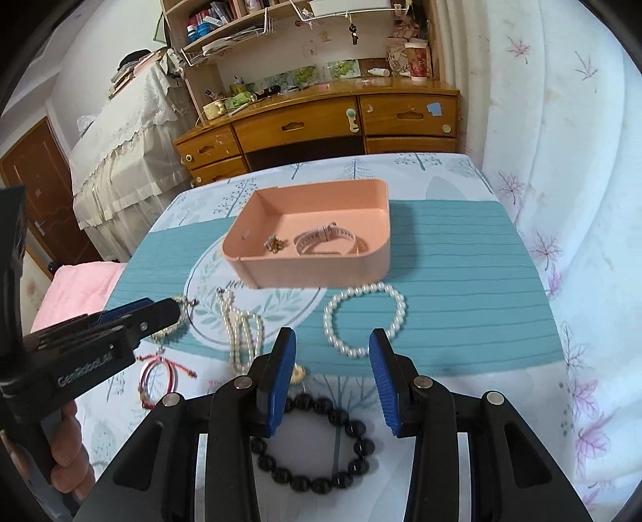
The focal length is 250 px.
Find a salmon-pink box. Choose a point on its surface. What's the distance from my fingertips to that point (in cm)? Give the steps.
Where the fingertips would meet: at (333, 344), depth ≈ 12.9 cm
Salmon-pink box: at (286, 213), depth ≈ 34.1 cm
Forward = object depth − fingertip depth = 34.1 − 12.9 = 21.2 cm
Right of the fingertips ≈ -6.6 cm
Down from the fingertips ≈ -12.7 cm
Straight-line distance = √(forward² + right² + down²) = √(21.2² + (-6.6)² + (-12.7)²) = 25.6 cm
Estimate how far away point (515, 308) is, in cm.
18.9
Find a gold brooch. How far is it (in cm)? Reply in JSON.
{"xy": [275, 245], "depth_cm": 29.5}
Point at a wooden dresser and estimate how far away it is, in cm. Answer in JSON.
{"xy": [360, 115], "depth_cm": 71.7}
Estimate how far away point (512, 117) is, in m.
0.330
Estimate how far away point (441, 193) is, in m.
0.315
